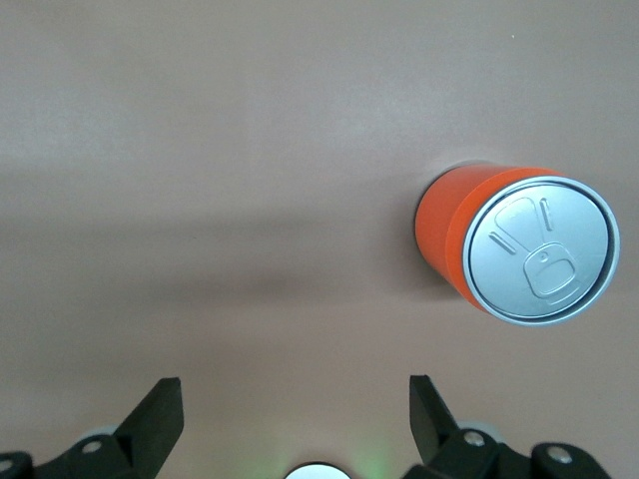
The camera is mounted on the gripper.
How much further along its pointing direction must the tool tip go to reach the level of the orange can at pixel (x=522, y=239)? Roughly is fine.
25 centimetres.
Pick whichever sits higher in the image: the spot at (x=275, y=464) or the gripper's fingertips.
The gripper's fingertips.
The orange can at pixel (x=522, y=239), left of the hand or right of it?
Right.
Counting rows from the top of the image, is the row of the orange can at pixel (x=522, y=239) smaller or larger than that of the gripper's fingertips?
Smaller.
